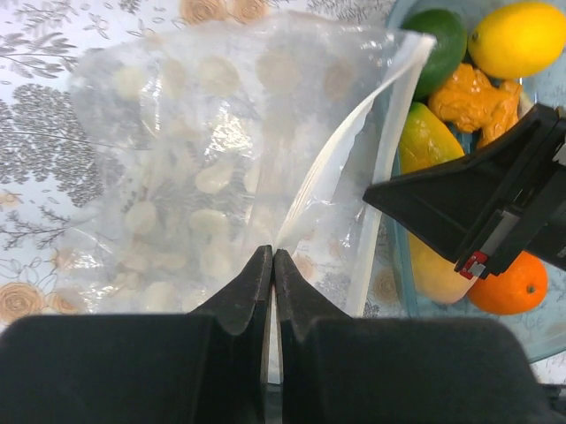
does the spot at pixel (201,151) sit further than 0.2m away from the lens yep
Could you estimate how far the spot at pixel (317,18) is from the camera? about 32.4cm
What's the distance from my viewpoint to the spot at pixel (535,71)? about 33.3cm
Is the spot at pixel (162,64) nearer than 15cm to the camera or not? nope
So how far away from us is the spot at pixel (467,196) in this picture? about 21.7cm
